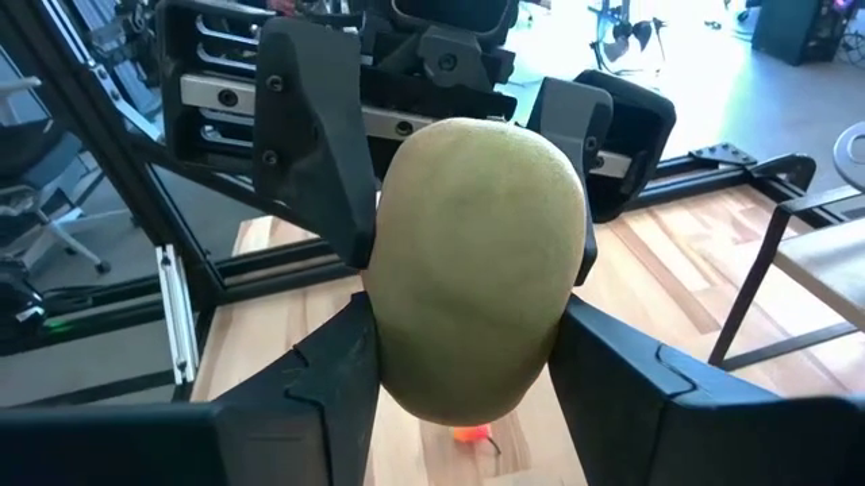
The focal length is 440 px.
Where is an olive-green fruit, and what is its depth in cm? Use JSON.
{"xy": [469, 276], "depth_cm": 8.5}
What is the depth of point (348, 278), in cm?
56.2
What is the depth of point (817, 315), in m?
0.42
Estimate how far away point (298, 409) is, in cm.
5.6
